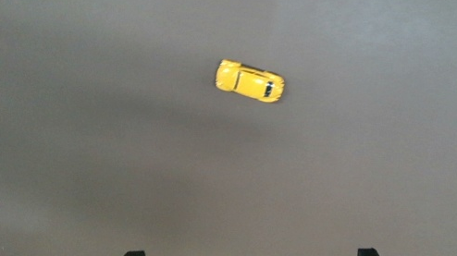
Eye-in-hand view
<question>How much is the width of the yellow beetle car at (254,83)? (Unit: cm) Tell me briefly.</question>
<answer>About 4cm across.</answer>
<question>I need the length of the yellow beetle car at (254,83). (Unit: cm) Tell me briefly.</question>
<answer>Maybe 10cm.</answer>
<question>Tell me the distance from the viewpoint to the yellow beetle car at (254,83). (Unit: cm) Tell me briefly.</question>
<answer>54cm, roughly.</answer>
